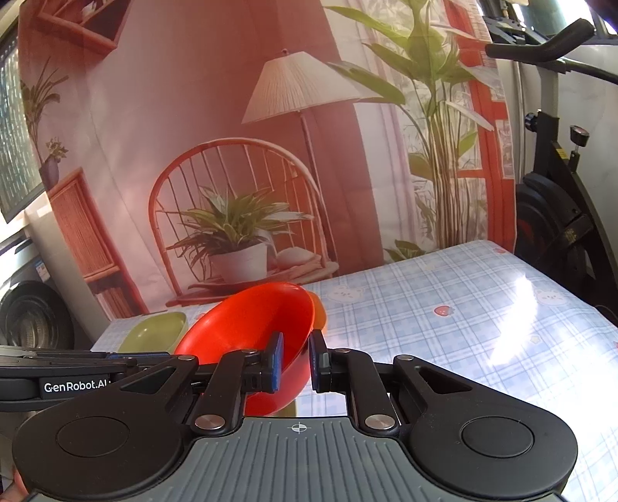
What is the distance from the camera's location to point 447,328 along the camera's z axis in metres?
0.355

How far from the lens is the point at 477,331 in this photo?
330mm

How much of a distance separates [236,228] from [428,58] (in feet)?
1.925

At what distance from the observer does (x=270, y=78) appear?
484mm

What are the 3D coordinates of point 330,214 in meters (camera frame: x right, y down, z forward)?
(0.076, -0.123, 0.637)

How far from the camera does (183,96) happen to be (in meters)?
0.499

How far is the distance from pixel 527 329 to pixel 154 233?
2.552ft

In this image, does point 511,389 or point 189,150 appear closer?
point 511,389

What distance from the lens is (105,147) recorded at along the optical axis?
0.543 meters

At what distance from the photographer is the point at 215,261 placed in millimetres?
685

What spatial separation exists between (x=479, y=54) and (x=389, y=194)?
0.436 meters

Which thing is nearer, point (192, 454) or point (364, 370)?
point (192, 454)

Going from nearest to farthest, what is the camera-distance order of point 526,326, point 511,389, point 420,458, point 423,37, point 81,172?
point 420,458
point 511,389
point 526,326
point 423,37
point 81,172

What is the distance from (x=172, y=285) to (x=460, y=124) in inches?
32.42

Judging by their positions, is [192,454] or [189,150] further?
[189,150]

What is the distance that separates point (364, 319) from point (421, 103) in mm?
465

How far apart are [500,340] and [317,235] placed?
1.496ft

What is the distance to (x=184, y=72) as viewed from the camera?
0.472 m

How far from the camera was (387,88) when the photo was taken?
0.490m

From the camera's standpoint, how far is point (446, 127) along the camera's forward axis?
0.515 meters

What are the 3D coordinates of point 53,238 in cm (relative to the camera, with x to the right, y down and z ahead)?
(-122.6, -15.9, 106.7)

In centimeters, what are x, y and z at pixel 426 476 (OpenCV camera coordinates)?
(2.4, 3.8, 3.9)

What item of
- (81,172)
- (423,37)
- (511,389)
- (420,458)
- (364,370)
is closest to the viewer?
(420,458)
